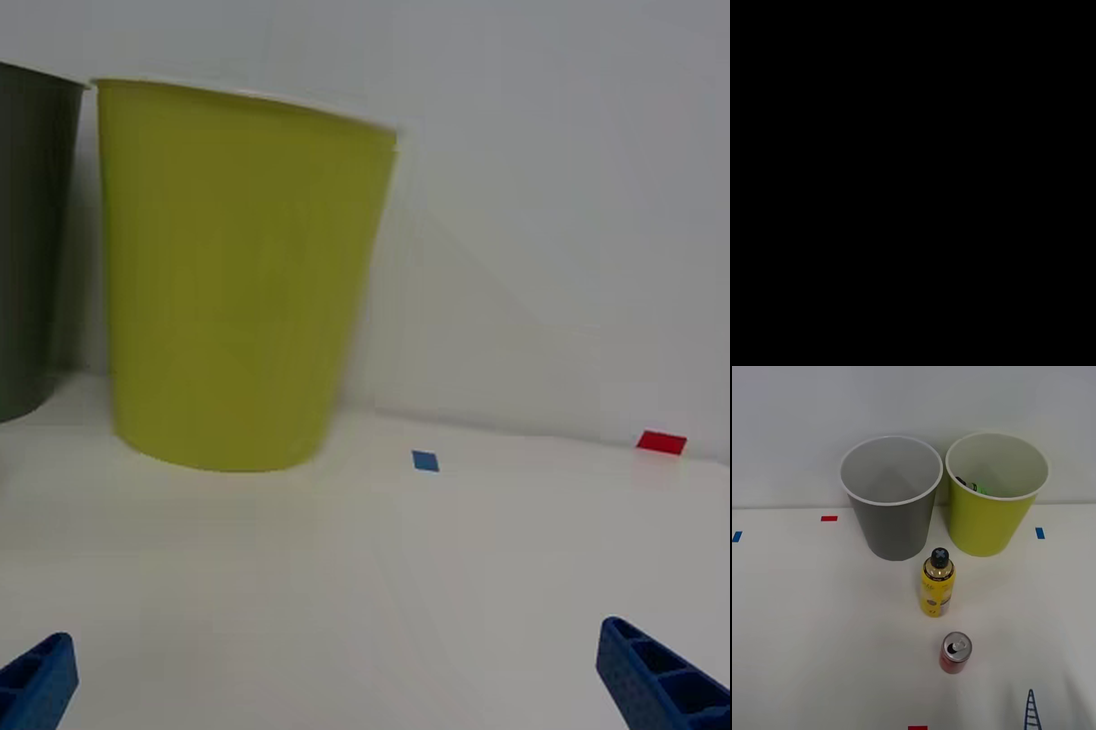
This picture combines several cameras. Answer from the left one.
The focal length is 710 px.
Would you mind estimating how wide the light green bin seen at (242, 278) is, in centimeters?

17.1 cm, roughly.

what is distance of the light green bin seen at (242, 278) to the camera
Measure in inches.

The camera is 16.4 in from the light green bin seen at (242, 278).

